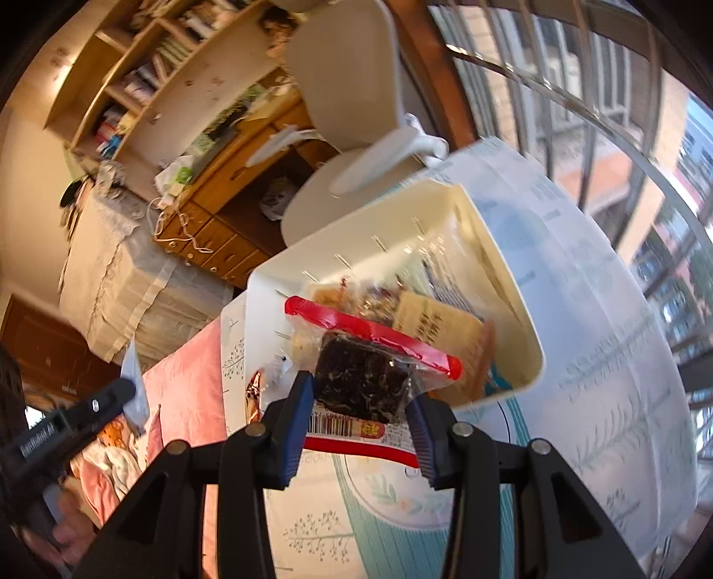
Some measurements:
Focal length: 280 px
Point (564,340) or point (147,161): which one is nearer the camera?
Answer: point (564,340)
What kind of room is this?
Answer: A bedroom with a desk
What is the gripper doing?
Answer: It is holding a clear and red packet over a white bin, either picking it up or putting it in.
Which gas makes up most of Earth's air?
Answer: Nitrogen
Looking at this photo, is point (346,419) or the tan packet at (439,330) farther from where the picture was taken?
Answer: tan packet at (439,330)
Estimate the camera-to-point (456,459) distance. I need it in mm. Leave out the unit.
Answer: 68
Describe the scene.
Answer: A black two-fingered gripper holds a clear packet with red edges and dark contents above a white bin of other packets. The bin sits on a pale, leaf-patterned cloth beside a window with metal bars. Behind it are an office chair, a wooden desk with shelves above, and a covered bed.
